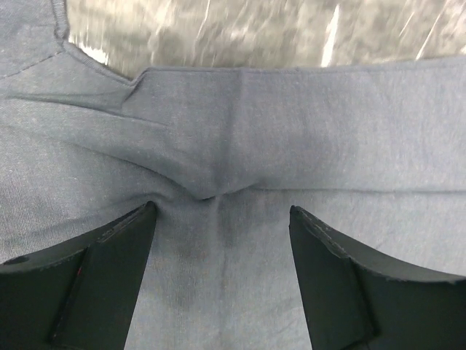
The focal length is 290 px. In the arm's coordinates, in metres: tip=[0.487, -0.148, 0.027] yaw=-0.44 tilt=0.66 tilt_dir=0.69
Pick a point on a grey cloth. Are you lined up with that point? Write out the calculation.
Grey cloth: at (360, 146)
Going straight down, the gripper lands at: (214, 201)
Error right in the image ~ 0.092 m
Error up in the image ~ 0.028 m
Image right, in the arm's axes = (cos(yaw), sin(yaw)) = (cos(-0.44), sin(-0.44)) = (0.905, -0.426)
Image up, in the arm's axes = (-sin(yaw), cos(yaw)) = (0.426, 0.905)
Move = error right * image right + error up * image up = 0.092 * (0.905, -0.426) + 0.028 * (0.426, 0.905) = (0.095, -0.014) m
New position = tip + move = (0.487, -0.148) + (0.095, -0.014) = (0.582, -0.162) m
Length of the move = sqrt(0.095**2 + (-0.014)**2) = 0.096 m
Lined up (within 0.02 m)? 0.096 >= 0.02, so no
